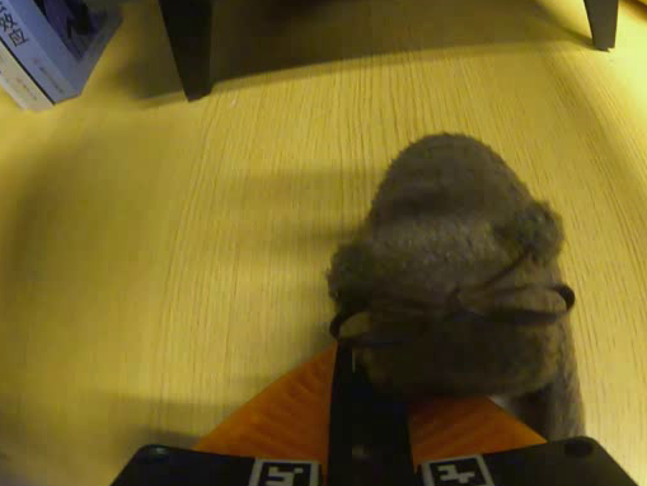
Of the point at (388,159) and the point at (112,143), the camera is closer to the point at (388,159).
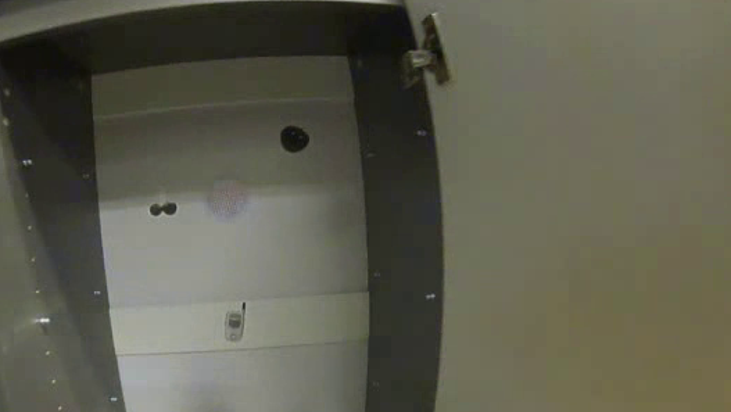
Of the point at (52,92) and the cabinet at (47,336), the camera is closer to the cabinet at (47,336).
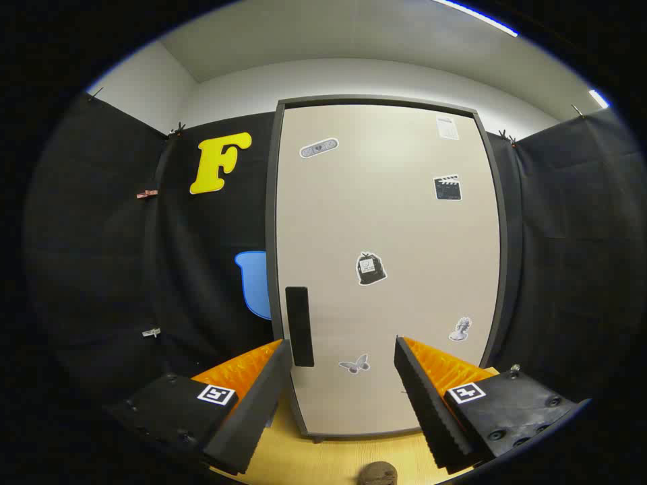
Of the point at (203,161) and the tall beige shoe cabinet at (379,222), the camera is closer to the tall beige shoe cabinet at (379,222).
